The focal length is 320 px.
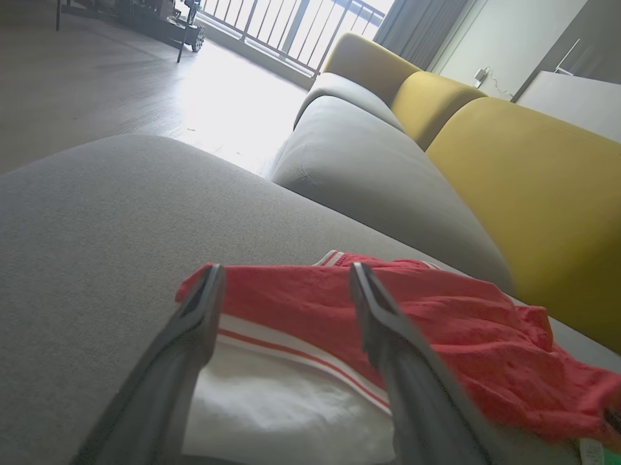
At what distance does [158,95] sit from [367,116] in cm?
102.4

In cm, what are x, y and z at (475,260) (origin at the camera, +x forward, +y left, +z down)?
(70.4, -35.3, 6.1)

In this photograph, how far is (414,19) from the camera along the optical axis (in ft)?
10.655

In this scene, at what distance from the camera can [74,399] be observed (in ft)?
0.462

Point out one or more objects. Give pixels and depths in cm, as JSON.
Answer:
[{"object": "garment", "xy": [453, 335], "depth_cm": 26.3}]

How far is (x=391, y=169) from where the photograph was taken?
2.762 feet

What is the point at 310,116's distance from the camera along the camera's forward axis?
1.156 meters

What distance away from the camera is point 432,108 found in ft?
5.789

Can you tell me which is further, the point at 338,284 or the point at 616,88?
the point at 616,88

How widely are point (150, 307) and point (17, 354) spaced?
0.071 metres

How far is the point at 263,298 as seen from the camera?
0.689 ft

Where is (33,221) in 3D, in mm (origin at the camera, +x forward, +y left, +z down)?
(213, 203, -8)

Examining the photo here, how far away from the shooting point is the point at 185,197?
0.313 m

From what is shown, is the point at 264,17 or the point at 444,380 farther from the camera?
the point at 264,17

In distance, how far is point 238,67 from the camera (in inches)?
114.90

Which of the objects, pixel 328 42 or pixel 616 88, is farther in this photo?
pixel 328 42

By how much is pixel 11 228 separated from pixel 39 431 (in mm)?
147

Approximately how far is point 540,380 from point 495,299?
0.302 feet
